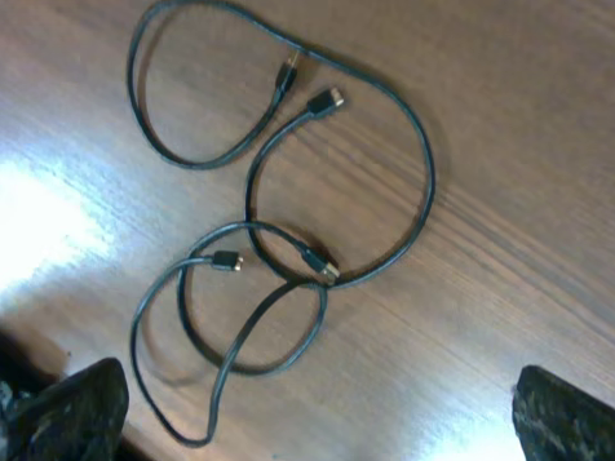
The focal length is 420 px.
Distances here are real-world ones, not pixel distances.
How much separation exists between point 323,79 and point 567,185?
0.633 feet

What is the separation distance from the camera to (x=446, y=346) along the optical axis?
1.025 feet

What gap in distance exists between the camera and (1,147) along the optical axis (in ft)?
1.35

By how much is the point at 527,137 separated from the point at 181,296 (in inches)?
11.90

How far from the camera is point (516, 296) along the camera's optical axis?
0.30 meters

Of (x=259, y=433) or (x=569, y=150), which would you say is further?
(x=259, y=433)

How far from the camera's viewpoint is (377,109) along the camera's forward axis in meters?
0.31

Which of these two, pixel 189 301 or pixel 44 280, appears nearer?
pixel 189 301

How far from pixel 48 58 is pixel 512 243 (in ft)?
1.41

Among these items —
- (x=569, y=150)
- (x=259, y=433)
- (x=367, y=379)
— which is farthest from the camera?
(x=259, y=433)

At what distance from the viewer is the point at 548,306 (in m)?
0.29

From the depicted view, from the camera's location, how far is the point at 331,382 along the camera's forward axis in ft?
1.11

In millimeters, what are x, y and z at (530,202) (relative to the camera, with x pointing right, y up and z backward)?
(158, 20, -290)

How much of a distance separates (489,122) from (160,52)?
272 millimetres

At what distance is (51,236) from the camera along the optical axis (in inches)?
15.92

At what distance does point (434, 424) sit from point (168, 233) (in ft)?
0.88

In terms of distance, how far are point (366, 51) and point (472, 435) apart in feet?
0.99

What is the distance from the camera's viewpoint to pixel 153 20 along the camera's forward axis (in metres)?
0.36

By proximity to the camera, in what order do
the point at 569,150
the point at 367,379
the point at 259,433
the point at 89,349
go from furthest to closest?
the point at 89,349 > the point at 259,433 > the point at 367,379 > the point at 569,150

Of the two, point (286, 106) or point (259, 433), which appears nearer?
point (286, 106)

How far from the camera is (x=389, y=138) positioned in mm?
313

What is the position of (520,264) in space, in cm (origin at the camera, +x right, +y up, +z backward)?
(15.3, -2.4, -29.4)

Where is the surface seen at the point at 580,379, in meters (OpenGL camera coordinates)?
(0.195, -0.106, -0.288)
